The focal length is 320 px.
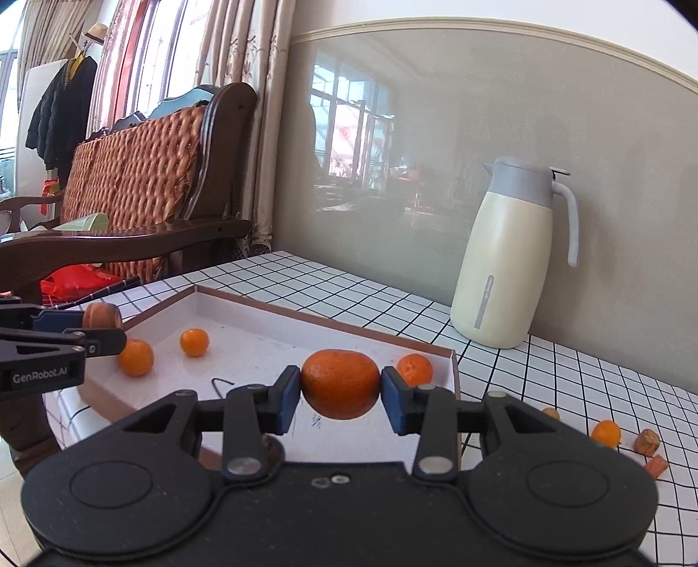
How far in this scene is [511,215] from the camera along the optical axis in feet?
1.253

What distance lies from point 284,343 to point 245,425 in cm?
31.2

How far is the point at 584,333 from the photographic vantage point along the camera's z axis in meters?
0.458

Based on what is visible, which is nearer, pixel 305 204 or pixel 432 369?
pixel 432 369

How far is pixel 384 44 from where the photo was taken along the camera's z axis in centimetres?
52.3

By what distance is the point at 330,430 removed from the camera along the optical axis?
0.865 feet

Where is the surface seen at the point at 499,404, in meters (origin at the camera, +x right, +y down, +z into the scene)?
(0.045, 0.031, 0.081)

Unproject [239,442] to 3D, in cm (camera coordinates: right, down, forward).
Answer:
(-2.3, 3.2, 6.4)

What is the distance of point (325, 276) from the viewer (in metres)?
0.630

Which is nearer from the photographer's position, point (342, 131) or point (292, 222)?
point (342, 131)

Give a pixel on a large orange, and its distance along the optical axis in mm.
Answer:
[340, 384], 129 mm

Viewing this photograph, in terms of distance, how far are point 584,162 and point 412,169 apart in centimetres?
32.5

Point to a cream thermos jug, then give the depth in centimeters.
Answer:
[508, 261], 39.4 centimeters

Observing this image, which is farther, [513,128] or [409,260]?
[409,260]

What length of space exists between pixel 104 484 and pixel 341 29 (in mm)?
828

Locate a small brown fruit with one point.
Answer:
(550,412)

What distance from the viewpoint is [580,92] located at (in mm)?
357

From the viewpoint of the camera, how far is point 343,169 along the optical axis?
2.156 ft

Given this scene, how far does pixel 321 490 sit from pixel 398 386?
0.212ft

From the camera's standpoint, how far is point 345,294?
55.9cm
